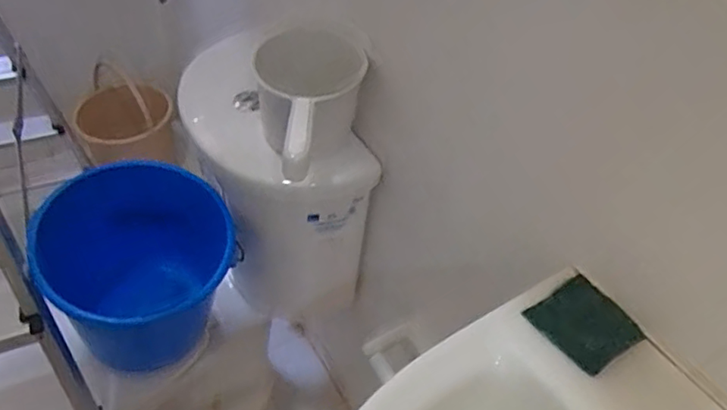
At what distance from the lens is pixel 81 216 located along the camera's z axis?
805mm

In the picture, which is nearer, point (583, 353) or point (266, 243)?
point (583, 353)

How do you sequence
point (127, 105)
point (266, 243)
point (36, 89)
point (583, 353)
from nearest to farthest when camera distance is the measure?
point (583, 353) → point (266, 243) → point (36, 89) → point (127, 105)

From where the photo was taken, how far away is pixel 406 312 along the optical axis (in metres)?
0.966

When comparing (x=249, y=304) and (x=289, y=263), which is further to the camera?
(x=249, y=304)

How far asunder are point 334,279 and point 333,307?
108 millimetres

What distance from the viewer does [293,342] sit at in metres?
1.500

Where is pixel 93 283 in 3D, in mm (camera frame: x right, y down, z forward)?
(-446, 130, 891)

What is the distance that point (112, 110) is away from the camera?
1615 mm

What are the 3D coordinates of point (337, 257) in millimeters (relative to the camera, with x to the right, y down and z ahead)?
(-42, 83, 878)

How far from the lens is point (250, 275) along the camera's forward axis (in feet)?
2.923

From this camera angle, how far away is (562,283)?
51.0 centimetres

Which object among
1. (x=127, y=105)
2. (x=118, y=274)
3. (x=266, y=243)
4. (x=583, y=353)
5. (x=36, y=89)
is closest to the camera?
(x=583, y=353)

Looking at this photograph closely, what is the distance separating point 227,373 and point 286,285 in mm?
377

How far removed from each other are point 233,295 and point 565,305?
1.960 ft

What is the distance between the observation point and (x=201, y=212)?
881 millimetres

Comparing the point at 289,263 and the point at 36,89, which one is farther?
the point at 36,89

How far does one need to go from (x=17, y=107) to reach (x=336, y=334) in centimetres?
84.5

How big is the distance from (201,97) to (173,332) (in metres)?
0.391

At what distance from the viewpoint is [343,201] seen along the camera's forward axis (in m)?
0.768

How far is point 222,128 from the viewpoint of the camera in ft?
3.183

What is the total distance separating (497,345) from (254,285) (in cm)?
54.0

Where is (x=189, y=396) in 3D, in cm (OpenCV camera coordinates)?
(-36.9, 40.6, 116.3)
